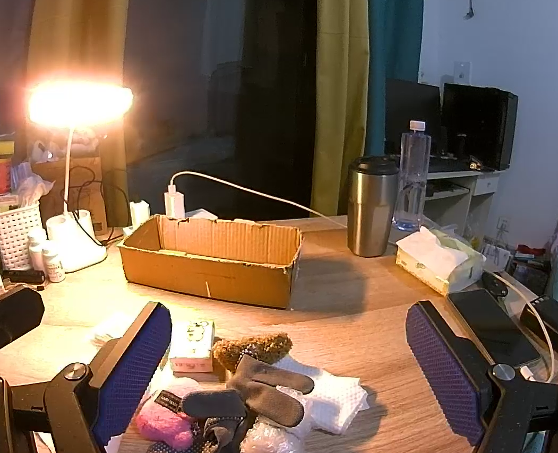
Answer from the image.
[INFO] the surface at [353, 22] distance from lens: 950mm
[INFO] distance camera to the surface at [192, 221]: 539mm
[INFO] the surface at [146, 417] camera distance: 228mm
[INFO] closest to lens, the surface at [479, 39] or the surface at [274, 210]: The surface at [274, 210]
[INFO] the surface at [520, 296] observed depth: 399mm
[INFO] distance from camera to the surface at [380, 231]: 538mm
